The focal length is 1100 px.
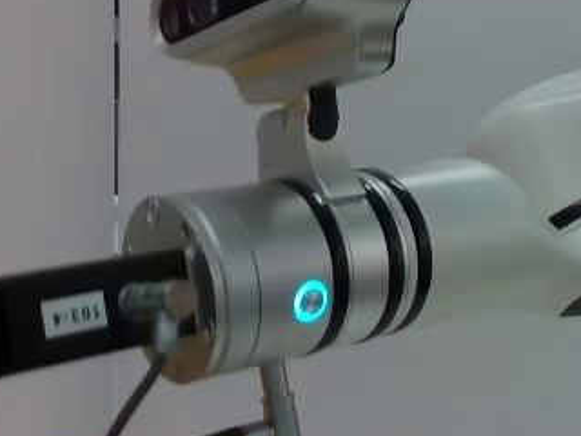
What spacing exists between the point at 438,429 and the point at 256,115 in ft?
0.883

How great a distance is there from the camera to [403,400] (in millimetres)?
792

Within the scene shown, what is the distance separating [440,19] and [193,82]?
7.69 inches

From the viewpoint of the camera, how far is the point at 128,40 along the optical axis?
874 millimetres

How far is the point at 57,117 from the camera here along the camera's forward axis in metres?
0.802

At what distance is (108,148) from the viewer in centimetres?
86.6

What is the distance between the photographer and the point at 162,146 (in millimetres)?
861

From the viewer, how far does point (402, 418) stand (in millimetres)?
792

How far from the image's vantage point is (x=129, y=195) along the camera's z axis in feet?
2.851

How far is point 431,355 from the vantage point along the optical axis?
78.7cm

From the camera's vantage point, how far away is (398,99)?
31.57 inches

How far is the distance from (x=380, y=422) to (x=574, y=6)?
0.323 meters

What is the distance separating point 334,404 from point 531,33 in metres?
0.300

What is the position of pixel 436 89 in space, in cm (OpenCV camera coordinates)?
(10.5, -9.2, 79.2)

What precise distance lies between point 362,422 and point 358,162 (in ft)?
0.625

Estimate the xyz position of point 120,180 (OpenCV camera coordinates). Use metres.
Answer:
(-0.133, -0.029, 0.871)

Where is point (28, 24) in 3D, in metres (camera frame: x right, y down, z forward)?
(-0.179, -0.132, 0.769)

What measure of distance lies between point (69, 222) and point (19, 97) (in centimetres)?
10.4
